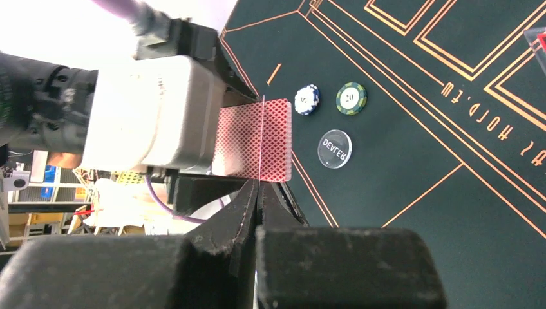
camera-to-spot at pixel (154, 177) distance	0.166 m
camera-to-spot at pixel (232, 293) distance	0.063 m
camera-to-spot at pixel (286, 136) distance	0.211 m
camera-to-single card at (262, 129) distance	0.224 m
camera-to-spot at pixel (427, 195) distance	0.268 m
